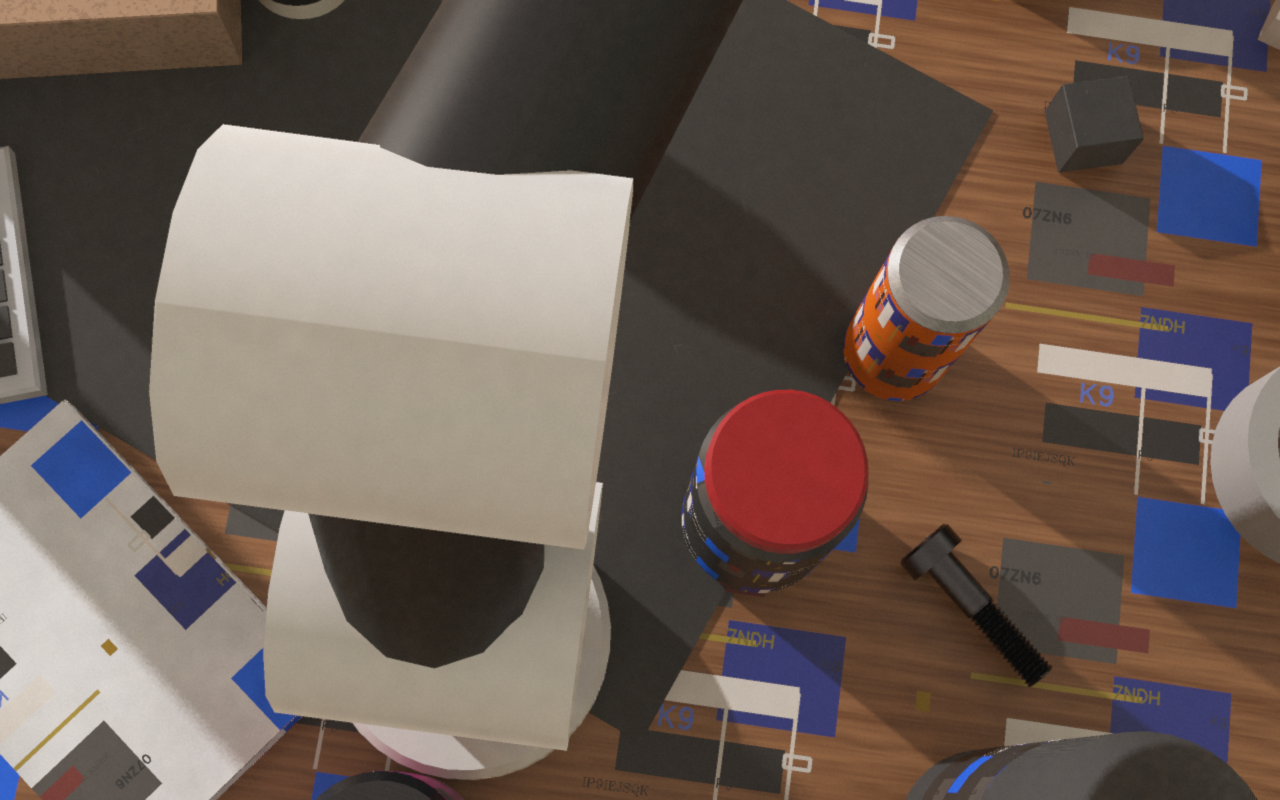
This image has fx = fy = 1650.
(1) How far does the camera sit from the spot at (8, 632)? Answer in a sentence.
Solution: The distance from the camera to the spot at (8, 632) is 0.776 metres.
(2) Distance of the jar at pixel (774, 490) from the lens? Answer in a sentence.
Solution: Along the camera's viewing axis, the jar at pixel (774, 490) is 0.686 metres out.
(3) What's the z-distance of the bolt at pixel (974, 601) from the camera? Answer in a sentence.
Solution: The scene depth at the bolt at pixel (974, 601) is 0.791 metres.
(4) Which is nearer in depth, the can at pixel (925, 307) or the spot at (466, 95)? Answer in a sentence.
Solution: In the depth comparison of the can at pixel (925, 307) and the spot at (466, 95), the closer one is the spot at (466, 95).
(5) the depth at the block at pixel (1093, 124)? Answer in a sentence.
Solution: Relative to the camera, the block at pixel (1093, 124) sits at a depth of 0.837 metres.
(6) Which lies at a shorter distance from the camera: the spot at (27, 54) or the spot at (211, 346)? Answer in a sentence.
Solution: The nearer to the camera, of the spot at (27, 54) and the spot at (211, 346), is the spot at (211, 346).
